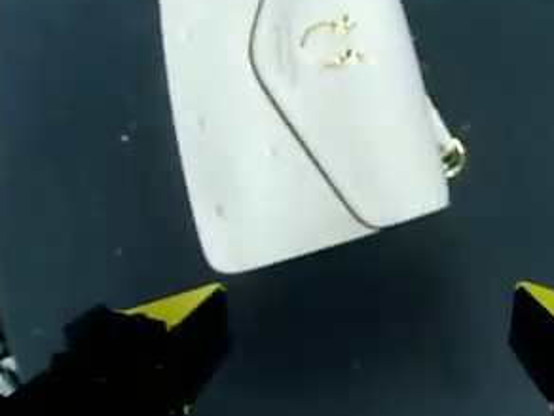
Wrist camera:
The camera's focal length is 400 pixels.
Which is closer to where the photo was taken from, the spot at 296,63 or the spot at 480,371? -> the spot at 296,63
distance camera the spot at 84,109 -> 25.2 cm
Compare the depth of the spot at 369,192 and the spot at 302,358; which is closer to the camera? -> the spot at 369,192
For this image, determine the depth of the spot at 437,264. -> 24.4 cm
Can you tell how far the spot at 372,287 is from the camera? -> 24.7 cm
